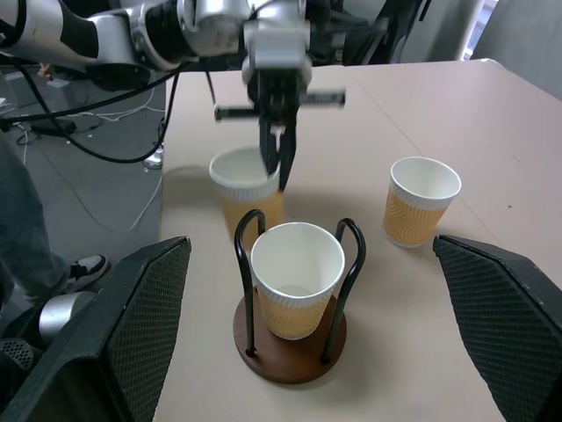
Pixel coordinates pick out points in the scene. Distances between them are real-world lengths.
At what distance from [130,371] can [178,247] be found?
0.118ft

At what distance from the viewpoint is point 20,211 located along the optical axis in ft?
2.92

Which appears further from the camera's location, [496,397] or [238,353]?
[238,353]

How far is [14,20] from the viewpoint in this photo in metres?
0.30

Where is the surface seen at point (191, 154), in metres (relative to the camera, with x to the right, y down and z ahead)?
(-0.129, -0.086, 0.525)

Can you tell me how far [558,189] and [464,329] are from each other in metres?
0.55

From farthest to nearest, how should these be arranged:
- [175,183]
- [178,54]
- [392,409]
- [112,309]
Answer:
[175,183]
[178,54]
[392,409]
[112,309]

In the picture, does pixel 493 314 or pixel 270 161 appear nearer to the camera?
pixel 493 314

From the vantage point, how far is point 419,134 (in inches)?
23.27

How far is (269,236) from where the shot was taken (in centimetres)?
29.1

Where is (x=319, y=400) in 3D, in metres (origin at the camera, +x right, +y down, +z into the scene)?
(0.035, 0.155, 0.281)

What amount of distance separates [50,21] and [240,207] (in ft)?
0.82

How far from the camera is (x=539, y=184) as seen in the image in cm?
50.5

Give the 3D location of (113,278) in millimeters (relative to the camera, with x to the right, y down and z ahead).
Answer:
(-35, 14, 73)

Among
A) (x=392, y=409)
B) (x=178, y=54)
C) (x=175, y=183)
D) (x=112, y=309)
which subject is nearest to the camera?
(x=112, y=309)

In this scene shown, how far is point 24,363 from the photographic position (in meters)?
0.35

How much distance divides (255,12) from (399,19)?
3.030 ft

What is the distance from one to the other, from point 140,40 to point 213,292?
27.7 centimetres

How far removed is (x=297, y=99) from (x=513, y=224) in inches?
13.32

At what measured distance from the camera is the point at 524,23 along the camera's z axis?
3.205 ft

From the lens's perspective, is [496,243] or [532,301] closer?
[532,301]

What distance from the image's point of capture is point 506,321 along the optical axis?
71mm

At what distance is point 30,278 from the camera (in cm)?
99.9
